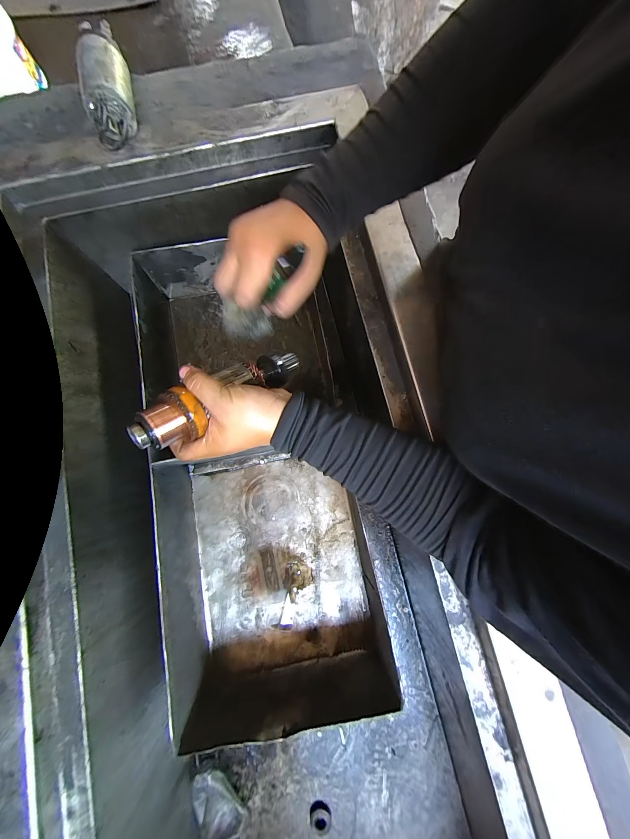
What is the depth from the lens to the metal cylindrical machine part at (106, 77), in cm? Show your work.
Edges: (97, 21), (116, 151)
True size across the line of sight ≈ 16.0 cm
Apparent size = sqrt((116 - 97)^2 + (151 - 21)^2) = 131 px
Focal length ≈ 280 px
Distance = focal length * true size / apparent size = 280 * 16.0 / 131 = 34.2 cm
